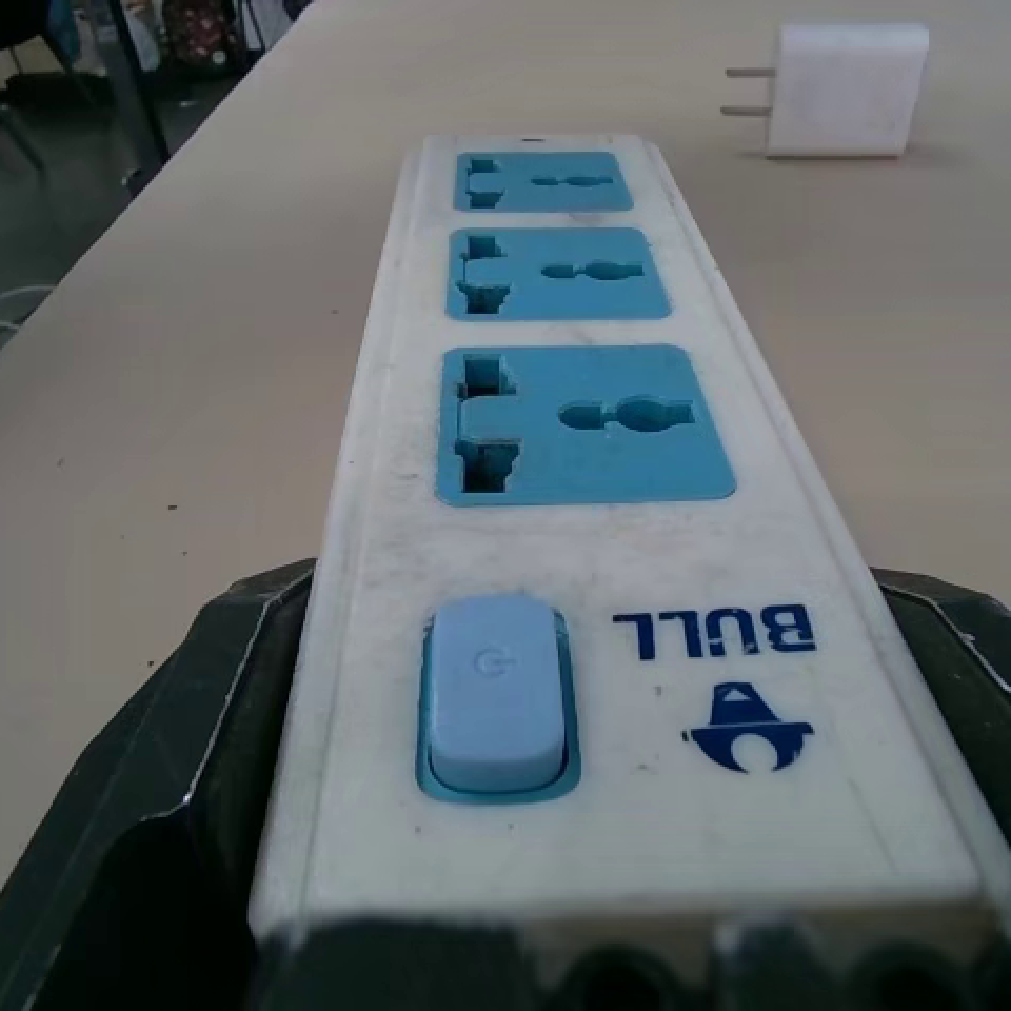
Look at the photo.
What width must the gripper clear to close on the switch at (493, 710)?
~1.1cm

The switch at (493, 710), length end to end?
~1.6cm

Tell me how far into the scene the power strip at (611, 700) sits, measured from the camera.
~6.8cm

